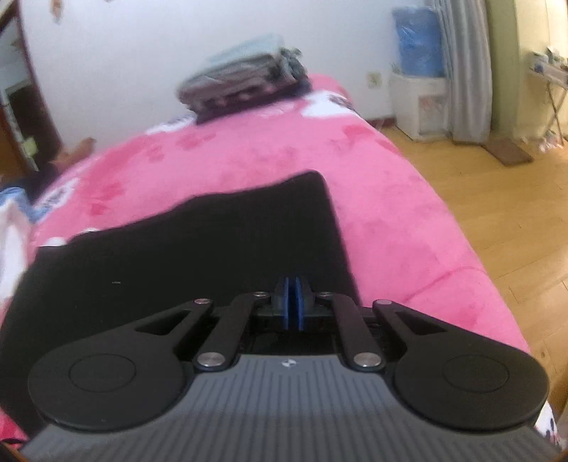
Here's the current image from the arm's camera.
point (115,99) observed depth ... 1.32 metres
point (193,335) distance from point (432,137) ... 1.54 metres
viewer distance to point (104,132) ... 1.45 metres
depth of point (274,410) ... 0.04 metres
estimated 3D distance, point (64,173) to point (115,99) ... 0.88 metres
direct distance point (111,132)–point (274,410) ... 1.99 metres
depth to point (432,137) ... 1.26 metres
